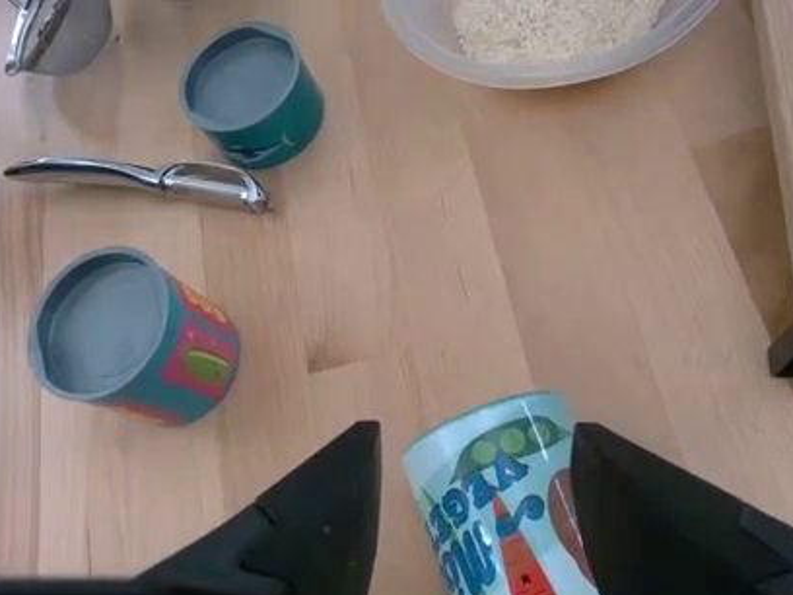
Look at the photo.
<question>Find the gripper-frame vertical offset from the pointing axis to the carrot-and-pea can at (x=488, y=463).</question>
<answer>down: 4.4 cm</answer>
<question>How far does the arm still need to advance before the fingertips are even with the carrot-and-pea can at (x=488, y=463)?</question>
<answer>7.2 cm</answer>
